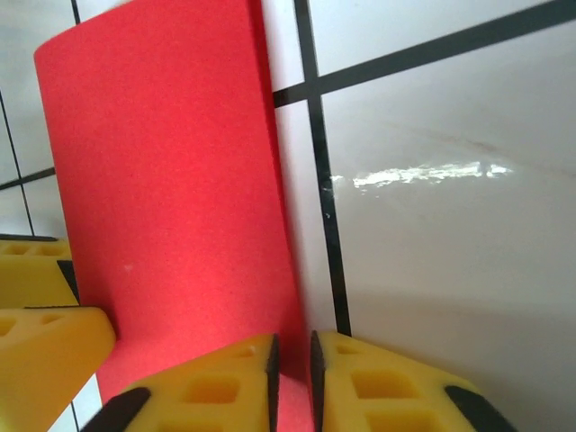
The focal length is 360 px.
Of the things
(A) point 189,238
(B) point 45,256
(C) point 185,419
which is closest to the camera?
(C) point 185,419

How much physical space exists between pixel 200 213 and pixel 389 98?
5.9cm

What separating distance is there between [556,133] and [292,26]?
0.058 m

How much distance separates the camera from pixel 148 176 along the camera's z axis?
0.108 metres

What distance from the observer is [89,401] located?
20.0 centimetres

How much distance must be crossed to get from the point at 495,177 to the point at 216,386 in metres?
0.067

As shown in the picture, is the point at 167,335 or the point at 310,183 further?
the point at 167,335

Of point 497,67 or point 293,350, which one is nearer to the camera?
point 497,67

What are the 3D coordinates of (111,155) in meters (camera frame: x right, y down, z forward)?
(-0.056, -0.021, 0.113)

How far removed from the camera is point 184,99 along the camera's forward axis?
0.098 m

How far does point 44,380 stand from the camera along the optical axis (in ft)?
0.321

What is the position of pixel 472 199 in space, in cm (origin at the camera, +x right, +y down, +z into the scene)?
(3.5, -0.4, 6.6)

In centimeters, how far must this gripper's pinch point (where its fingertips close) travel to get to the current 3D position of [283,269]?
2.2

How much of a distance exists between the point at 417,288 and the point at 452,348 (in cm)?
1.4

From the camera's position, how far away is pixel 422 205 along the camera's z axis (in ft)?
0.236

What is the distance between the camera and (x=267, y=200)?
9.2cm

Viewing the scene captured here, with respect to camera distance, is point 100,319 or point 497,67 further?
point 100,319

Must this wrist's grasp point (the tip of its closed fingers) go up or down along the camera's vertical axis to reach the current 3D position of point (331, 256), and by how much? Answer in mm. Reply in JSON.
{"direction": "up", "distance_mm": 26}

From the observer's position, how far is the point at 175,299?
0.110 m

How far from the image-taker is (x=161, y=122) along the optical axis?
0.337 ft

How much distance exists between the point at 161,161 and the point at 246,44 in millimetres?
42

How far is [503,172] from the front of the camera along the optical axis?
0.063m

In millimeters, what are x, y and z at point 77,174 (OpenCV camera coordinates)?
(-72, -16, 122)

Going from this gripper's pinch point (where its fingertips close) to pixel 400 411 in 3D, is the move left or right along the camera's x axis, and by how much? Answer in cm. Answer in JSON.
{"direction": "right", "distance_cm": 1.6}

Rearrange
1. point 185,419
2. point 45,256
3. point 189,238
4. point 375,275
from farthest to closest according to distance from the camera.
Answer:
point 45,256 > point 189,238 > point 375,275 > point 185,419

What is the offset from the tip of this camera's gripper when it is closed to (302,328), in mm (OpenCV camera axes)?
(2, -6, 1)

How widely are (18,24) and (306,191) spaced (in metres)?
0.175
